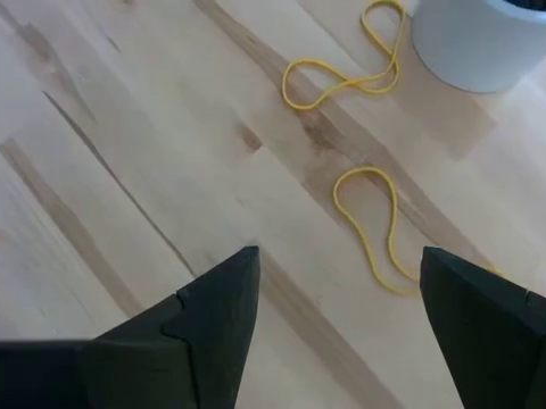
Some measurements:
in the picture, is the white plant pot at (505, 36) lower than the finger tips no
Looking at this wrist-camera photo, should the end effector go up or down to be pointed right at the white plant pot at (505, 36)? up
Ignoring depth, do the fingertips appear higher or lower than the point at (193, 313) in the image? higher
